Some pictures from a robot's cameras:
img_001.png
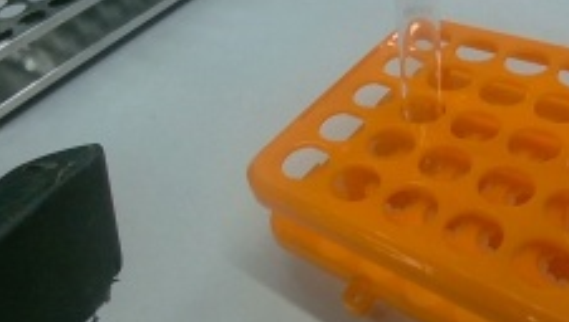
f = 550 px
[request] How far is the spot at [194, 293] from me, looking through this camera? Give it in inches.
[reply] 9.1 inches.
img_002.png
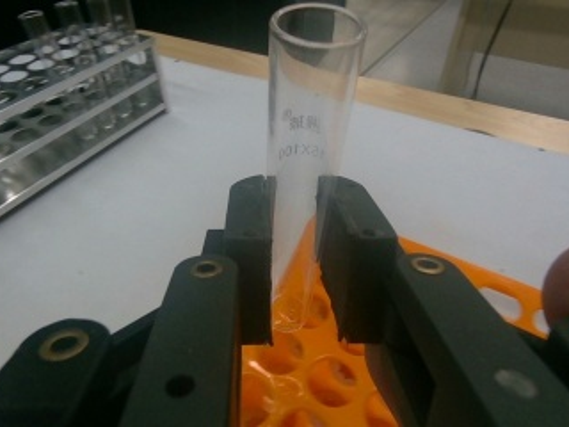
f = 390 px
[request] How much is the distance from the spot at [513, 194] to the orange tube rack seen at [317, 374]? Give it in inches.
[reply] 8.8 inches.
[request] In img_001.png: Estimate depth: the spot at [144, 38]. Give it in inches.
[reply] 15.9 inches.
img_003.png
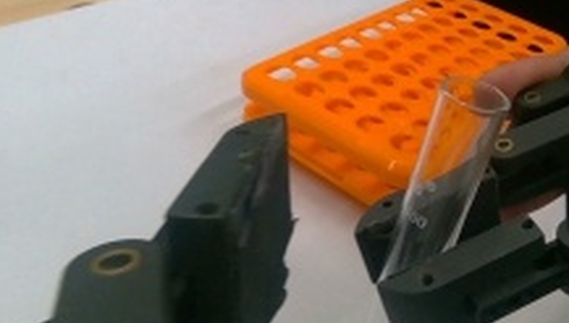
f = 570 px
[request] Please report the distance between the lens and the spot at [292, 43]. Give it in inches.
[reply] 18.5 inches.
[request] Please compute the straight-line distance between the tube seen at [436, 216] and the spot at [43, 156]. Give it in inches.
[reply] 10.7 inches.
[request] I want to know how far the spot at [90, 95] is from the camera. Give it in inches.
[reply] 15.3 inches.
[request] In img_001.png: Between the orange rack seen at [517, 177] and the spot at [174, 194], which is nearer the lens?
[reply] The orange rack seen at [517, 177].
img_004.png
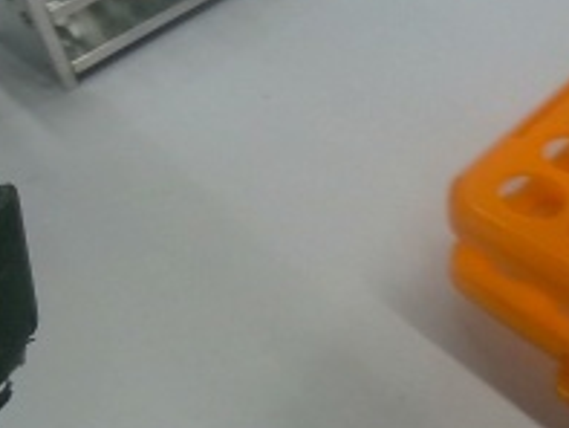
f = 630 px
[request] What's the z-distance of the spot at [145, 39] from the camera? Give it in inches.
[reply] 13.7 inches.
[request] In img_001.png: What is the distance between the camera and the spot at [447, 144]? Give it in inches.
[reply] 7.4 inches.
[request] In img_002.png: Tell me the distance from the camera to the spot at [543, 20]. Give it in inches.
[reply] 47.9 inches.
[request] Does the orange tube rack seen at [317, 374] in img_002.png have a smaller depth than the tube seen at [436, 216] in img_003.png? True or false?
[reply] False.
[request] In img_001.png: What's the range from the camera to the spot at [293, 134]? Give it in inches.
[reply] 8.4 inches.
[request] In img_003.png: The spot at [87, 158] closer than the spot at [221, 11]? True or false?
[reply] True.
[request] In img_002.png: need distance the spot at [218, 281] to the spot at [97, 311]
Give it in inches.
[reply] 7.3 inches.
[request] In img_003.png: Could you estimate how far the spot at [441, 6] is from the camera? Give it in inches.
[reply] 17.5 inches.
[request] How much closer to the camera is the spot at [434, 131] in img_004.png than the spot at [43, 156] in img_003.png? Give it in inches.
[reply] 2.7 inches.
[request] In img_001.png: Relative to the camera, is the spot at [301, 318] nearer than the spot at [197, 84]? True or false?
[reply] True.
